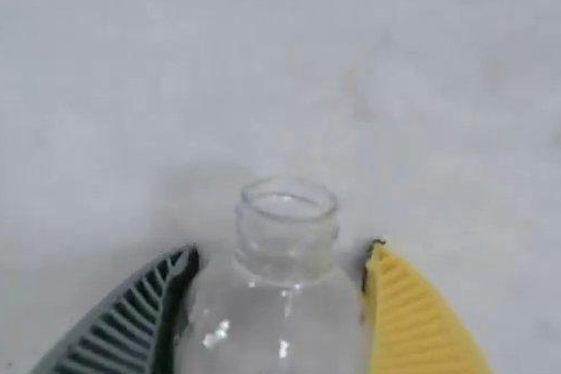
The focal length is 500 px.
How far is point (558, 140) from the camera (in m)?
0.120
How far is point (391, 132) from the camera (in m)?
0.120
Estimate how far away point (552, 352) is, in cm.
14.6
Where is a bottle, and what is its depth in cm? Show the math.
Position in the image: (271, 353)
Opposite edges: (186, 308), (361, 323)
Size in pixels = √((361 - 186)² + (323 - 308)²) = 176 px
Physical size ≈ 3.8 cm
Distance = focal length · physical size / size in pixels = 500 · 3.8 / 176 = 10.8 cm
